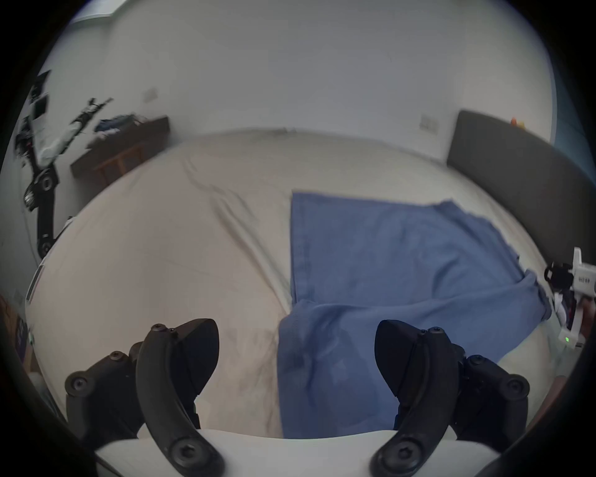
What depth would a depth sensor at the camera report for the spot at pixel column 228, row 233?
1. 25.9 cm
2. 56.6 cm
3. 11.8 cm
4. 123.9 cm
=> 1
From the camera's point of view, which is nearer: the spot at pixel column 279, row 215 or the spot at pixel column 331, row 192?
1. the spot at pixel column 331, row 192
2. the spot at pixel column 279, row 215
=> 2
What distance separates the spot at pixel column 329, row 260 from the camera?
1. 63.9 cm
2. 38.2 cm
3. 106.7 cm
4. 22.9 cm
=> 4
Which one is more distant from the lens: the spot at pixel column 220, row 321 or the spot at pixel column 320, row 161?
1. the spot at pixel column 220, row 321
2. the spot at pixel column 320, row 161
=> 2
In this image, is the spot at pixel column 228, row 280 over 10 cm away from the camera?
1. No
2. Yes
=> 2
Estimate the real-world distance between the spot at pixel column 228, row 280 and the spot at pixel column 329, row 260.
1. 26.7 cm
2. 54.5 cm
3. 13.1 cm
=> 3
